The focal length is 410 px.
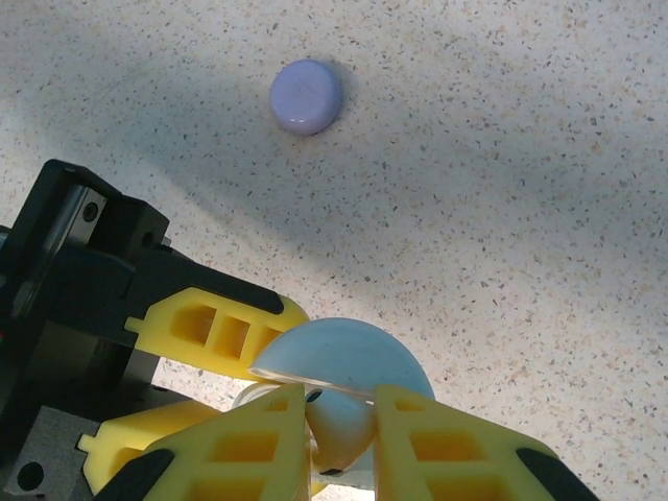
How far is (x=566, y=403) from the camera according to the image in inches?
8.95

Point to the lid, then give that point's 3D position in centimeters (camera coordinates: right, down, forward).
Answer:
[344,355], at (0.2, 2.3, 9.5)

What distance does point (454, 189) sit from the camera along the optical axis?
9.99 inches

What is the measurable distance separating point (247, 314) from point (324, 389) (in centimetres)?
3.3

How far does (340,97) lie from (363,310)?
0.460ft

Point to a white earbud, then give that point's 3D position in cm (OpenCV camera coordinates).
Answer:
(342,426), at (0.2, 3.6, 8.4)

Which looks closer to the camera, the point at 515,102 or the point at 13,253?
the point at 13,253

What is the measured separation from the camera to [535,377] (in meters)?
0.233

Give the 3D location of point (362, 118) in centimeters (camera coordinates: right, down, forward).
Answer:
(1.8, -9.1, 27.3)

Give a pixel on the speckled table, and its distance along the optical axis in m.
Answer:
(501,158), 0.248 m

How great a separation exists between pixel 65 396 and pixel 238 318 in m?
0.053

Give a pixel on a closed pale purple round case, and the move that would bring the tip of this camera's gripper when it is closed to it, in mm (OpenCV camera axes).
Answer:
[306,95], offset (-20, -138, 171)

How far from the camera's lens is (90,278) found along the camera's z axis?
0.338 ft

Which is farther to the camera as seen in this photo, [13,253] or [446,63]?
[446,63]

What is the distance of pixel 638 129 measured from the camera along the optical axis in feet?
0.752

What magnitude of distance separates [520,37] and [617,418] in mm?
229

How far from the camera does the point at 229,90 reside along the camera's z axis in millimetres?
303

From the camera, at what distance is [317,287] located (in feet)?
0.892

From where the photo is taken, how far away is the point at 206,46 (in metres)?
0.312

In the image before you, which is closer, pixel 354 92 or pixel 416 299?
pixel 416 299

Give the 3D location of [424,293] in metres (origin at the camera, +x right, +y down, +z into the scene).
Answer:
(0.055, 0.024, 0.253)
